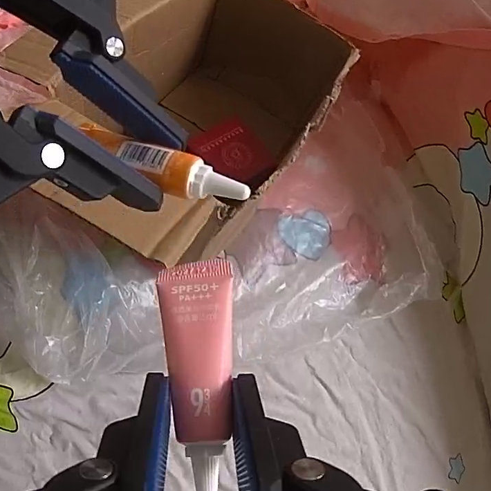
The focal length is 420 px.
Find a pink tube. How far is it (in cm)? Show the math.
Location: (198, 340)
Opposite edges: (195, 263), (195, 482)
Size in the image = 482 - 263 = 219 px
Actual size ≈ 6.7 cm
Depth = focal length × actual size / size in the image = 420 × 6.7 / 219 = 12.8 cm
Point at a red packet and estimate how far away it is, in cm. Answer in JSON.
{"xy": [239, 146], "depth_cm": 41.5}
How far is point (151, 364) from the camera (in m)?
0.348
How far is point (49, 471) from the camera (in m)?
0.334
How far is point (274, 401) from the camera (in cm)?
38.3
